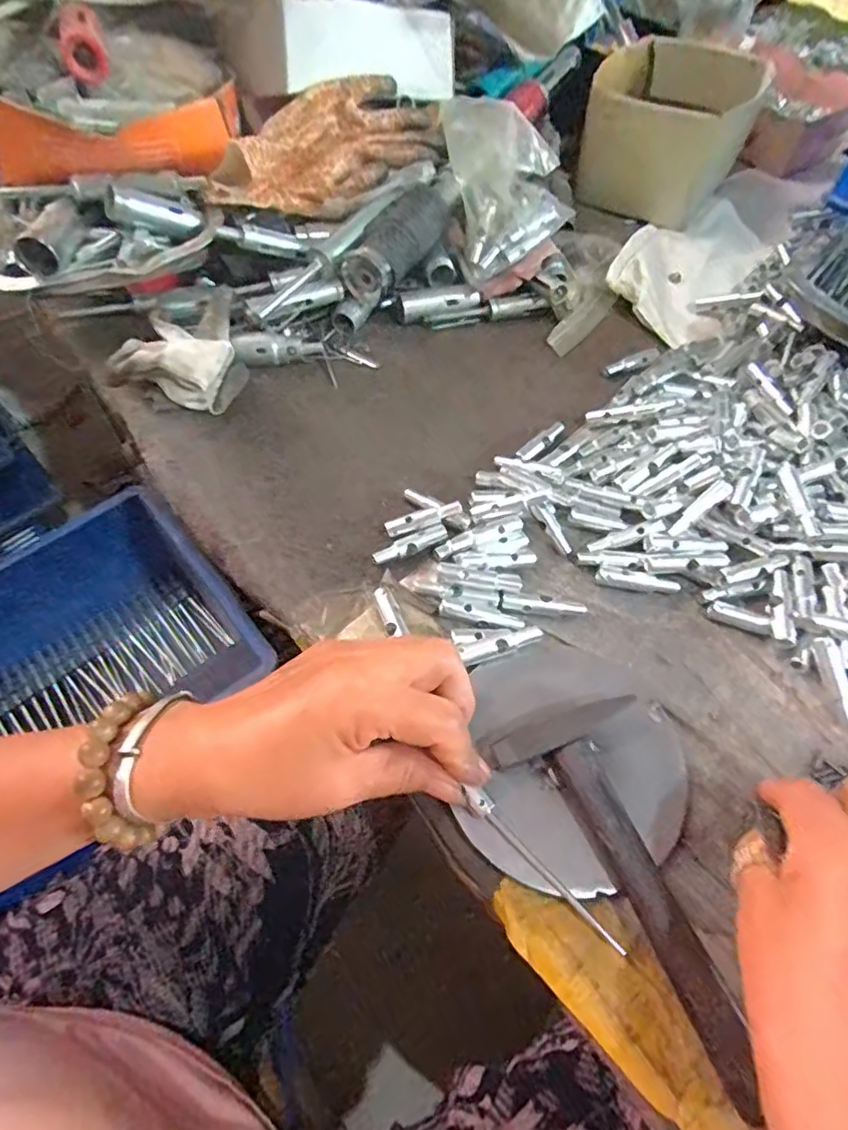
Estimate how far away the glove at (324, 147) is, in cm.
49.1
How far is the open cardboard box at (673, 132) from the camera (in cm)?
60.3
